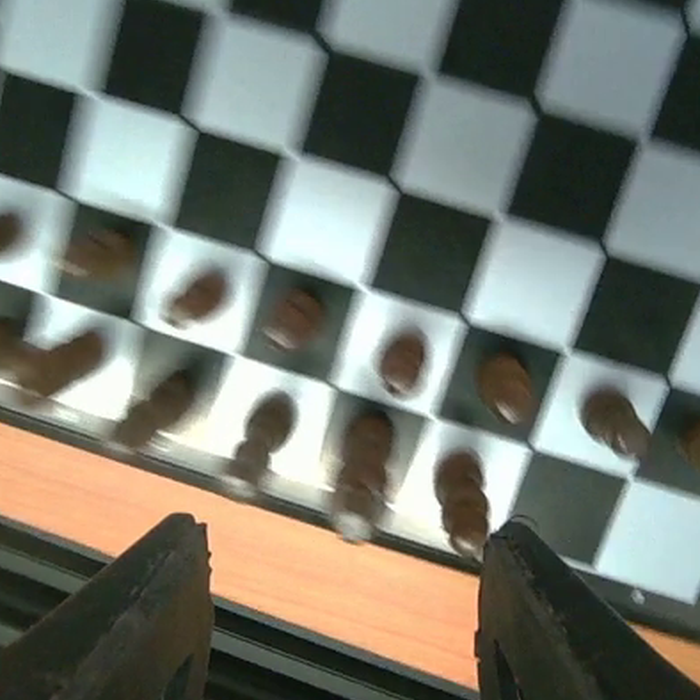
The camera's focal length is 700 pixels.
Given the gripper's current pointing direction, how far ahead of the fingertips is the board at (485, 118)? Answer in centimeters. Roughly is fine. ~13 cm
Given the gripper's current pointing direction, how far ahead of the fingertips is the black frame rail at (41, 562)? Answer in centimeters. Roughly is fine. ~12 cm
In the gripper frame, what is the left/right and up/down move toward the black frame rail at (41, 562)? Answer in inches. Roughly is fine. left by 5 in, down by 5 in
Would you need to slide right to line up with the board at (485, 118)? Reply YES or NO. YES
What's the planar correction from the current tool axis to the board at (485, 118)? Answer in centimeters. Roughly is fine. right by 4 cm, up by 4 cm
